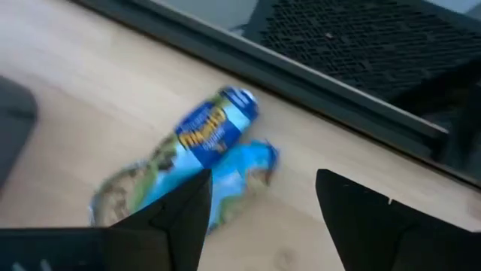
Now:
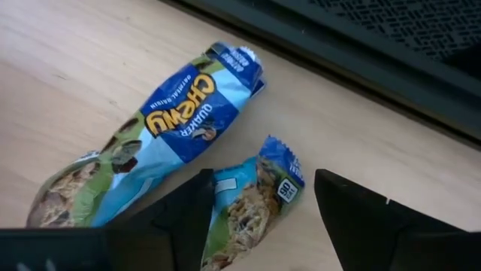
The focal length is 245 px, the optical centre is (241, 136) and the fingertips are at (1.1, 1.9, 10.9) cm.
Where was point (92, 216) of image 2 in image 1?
[140, 203]
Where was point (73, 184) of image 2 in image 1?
[131, 181]
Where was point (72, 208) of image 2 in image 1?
[128, 198]
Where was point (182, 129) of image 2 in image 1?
[204, 144]
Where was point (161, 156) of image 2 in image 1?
[190, 162]
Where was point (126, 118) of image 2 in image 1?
[162, 136]
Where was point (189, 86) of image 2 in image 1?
[209, 116]
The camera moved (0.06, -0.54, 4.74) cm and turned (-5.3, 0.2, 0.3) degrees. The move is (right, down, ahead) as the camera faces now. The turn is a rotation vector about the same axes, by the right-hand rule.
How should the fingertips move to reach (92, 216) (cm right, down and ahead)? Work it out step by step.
Same point in image 1: (140, 203)
Lens distortion: small
With the camera's turn undone = (140, 203) rotated by (5.3, -0.2, -0.3) degrees = (141, 180)
Parallax in x = 141 − 92 = 49 px
Pixels from centre = 141 − 241 = -100 px
Depth = (focal length × move right − pixels from centre × move ahead) ÷ parallax = (245 × 0.06 − (-100) × 4.74) ÷ 49 = (14.7 − (-474)) ÷ 49 = 488.7 ÷ 49 = 10.0 cm
Right of the camera = (x − centre x) × depth ÷ focal length = (92 − 241) × 10.0 ÷ 245 = -6.1 cm
Down from the camera = (y − centre y) × depth ÷ focal length = (216 − 136) × 10.0 ÷ 245 = 3.3 cm
From the fingertips = (right, down, depth) − fingertips = (-6.1, 3.3, 10.0) − (1.1, 1.9, 10.9) = (-7.2, 1.4, -0.9) cm
If I closed now, would that point be between the fingertips? no
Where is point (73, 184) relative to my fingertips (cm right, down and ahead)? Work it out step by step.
Same point in image 1: (131, 181)
Lens distortion: small
With the camera's turn undone = (131, 181) rotated by (5.3, -0.2, -0.3) degrees = (132, 159)
Parallax in x = 132 − 73 = 59 px
Pixels from centre = 132 − 241 = -109 px
Depth = (focal length × move right − pixels from centre × move ahead) ÷ parallax = (245 × 0.06 − (-109) × 4.74) ÷ 59 = (14.7 − (-516.66)) ÷ 59 = 531.36 ÷ 59 = 9.0 cm
Right of the camera = (x − centre x) × depth ÷ focal length = (73 − 241) × 9.0 ÷ 245 = -6.2 cm
Down from the camera = (y − centre y) × depth ÷ focal length = (184 − 136) × 9.0 ÷ 245 = 1.8 cm
From the fingertips = (right, down, depth) − fingertips = (-6.2, 1.8, 9.0) − (1.1, 1.9, 10.9) = (-7.3, -0.1, -1.9) cm
If I closed now, would that point be between the fingertips? no
